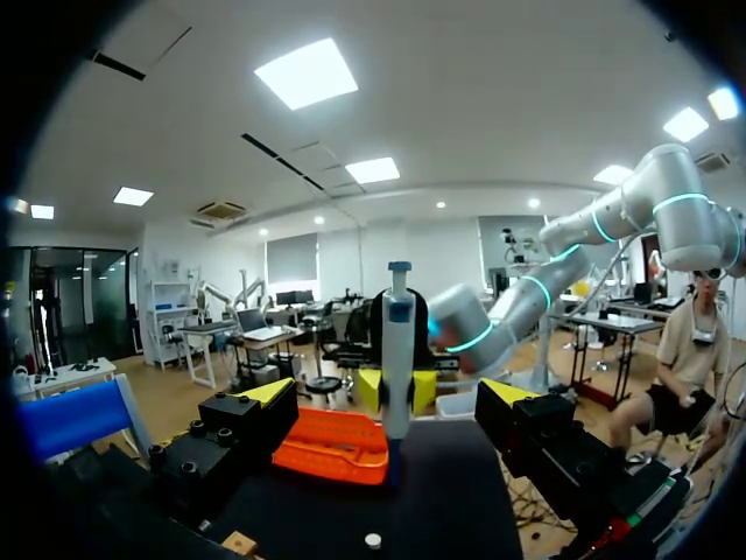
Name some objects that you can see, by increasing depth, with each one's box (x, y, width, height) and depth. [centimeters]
1. orange plastic basket: [273, 407, 115, 78], 50.5 cm
2. white plastic bin: [436, 390, 41, 30], 164.0 cm
3. black stool: [305, 376, 38, 34], 181.1 cm
4. computer monitor: [238, 308, 29, 24], 209.7 cm
5. laptop: [238, 308, 46, 34], 211.5 cm
6. white desk: [180, 322, 57, 66], 238.6 cm
7. computer monitor: [488, 267, 21, 32], 458.2 cm
8. computer monitor: [295, 290, 20, 13], 561.5 cm
9. computer monitor: [276, 292, 20, 14], 565.4 cm

